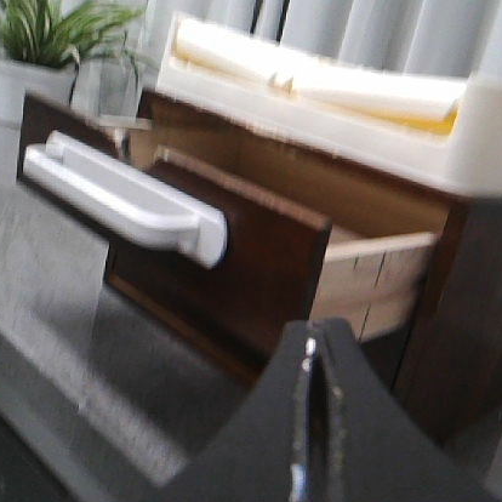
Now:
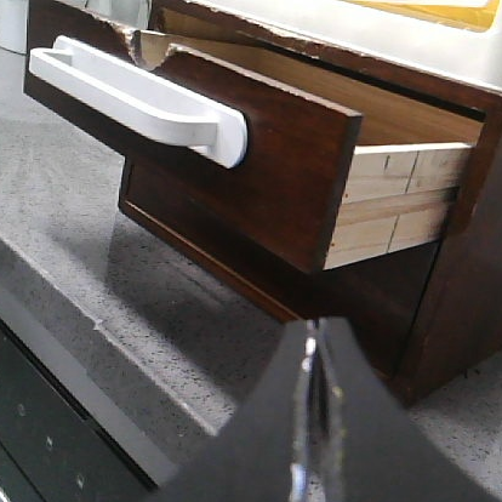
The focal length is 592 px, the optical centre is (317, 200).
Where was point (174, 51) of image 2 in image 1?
[159, 161]
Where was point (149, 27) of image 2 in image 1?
[139, 112]
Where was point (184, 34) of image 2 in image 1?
[171, 126]
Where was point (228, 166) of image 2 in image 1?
[208, 268]
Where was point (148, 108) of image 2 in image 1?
[137, 213]
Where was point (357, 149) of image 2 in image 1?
[327, 255]
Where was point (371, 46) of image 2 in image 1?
[344, 144]
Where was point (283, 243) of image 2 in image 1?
[260, 339]
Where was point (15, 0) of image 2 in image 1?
[7, 74]
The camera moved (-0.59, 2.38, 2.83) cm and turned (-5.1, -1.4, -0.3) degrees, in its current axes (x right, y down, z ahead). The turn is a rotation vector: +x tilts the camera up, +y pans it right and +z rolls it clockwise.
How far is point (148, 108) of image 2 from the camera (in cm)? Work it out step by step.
Match in image 1: (137, 213)
Lens distortion: small
Without the rotation = (137, 213) rotated by (5.1, 1.4, 0.3) degrees = (152, 159)
Shift in y = 159 - 108 = 51 px
Pixels from centre = 159 - 200 = -41 px
Depth = (focal length × move down - pixels from centre × move ahead) / shift = (592 × 2.38 - (-41) × 2.83) / 51 = (1408.96 - (-116.03)) / 51 = 1524.99 / 51 = 29.9 cm
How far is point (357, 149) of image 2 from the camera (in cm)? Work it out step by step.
Match in image 1: (327, 255)
Lens distortion: small
Without the rotation = (327, 255) rotated by (5.1, 1.4, 0.3) degrees = (341, 202)
Shift in y = 202 - 149 = 53 px
Pixels from centre = 202 - 200 = 2 px
Depth = (focal length × move down - pixels from centre × move ahead) / shift = (592 × 2.38 - 2 × 2.83) / 53 = (1408.96 - 5.66) / 53 = 1403.3 / 53 = 26.5 cm
